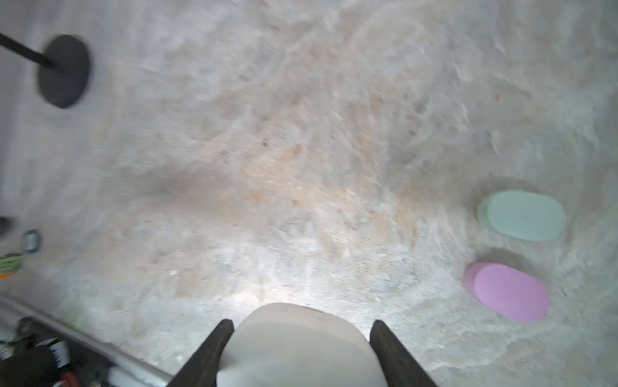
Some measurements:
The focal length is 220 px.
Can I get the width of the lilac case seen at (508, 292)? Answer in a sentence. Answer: It's about 4.1cm across.
